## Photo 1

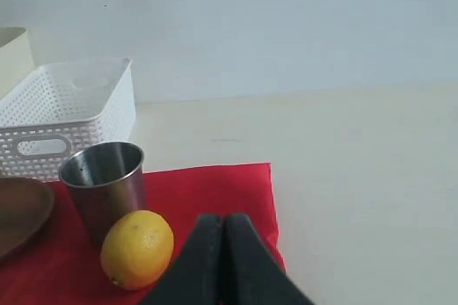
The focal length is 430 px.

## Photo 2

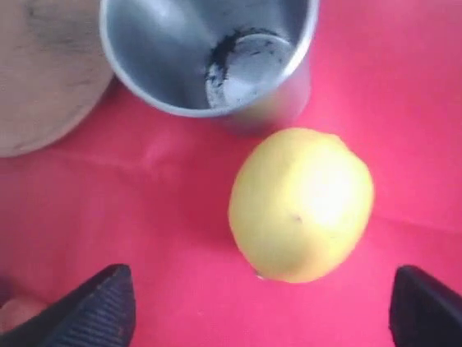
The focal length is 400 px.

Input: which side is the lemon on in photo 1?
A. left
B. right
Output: A
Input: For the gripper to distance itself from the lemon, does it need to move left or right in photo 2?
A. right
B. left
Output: B
